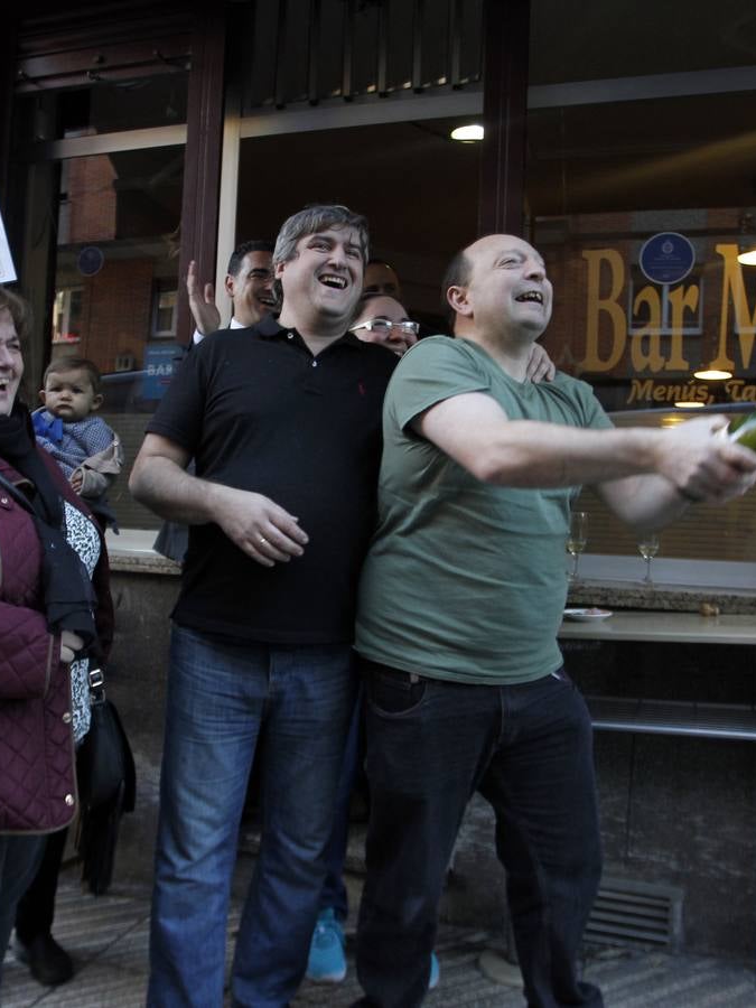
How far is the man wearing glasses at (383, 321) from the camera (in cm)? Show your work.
Opposite edges: (355, 315), (417, 340)
Real size ≈ 20.3 cm
Apparent size = √((417 - 355)² + (340 - 315)²) = 67 px
Focal length ≈ 1050 px
Depth = focal length × real size / apparent size = 1050 × 20.3 / 67 = 318.1 cm
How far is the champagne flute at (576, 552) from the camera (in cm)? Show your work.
Opposite edges: (582, 511), (572, 585)
Real size ≈ 24.1 cm
Apparent size = √((582 - 572)² + (585 - 511)²) = 75 px
Depth = focal length × real size / apparent size = 1050 × 24.1 / 75 = 337.4 cm
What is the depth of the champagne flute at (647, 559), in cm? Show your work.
Opposite edges: (648, 534), (648, 586)
Real size ≈ 17.5 cm
Apparent size = 586 - 534 = 52 px
Depth = focal length × real size / apparent size = 1050 × 17.5 / 52 = 353.4 cm
